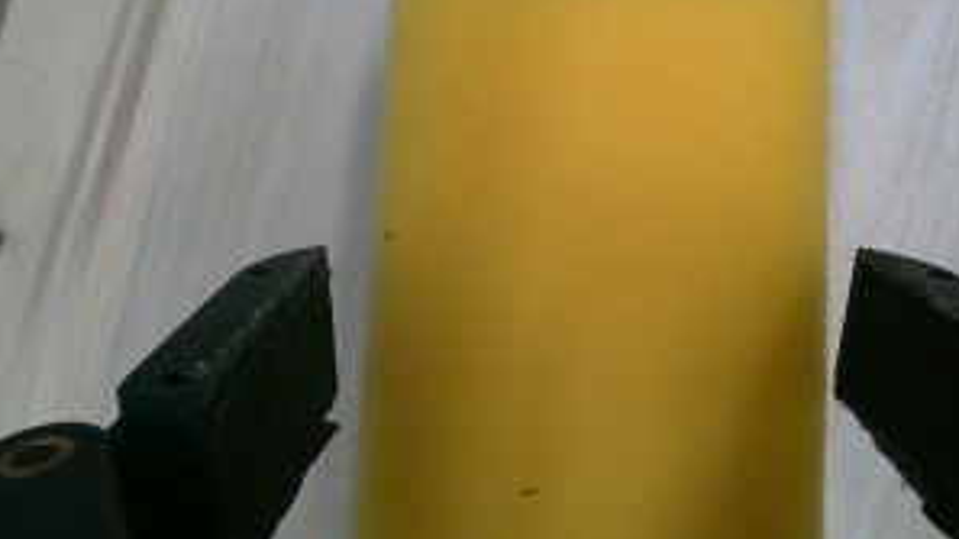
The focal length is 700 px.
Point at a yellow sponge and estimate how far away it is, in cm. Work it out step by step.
Position in the image: (589, 495)
Opposite edges: (375, 293), (821, 301)
Size in the image = √((821 − 375)² + (301 − 293)²) = 446 px
True size ≈ 6.7 cm
Depth = focal length × true size / size in the image = 700 × 6.7 / 446 = 10.5 cm
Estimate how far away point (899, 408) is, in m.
0.086
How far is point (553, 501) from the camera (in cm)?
10.2
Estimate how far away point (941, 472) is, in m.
0.079
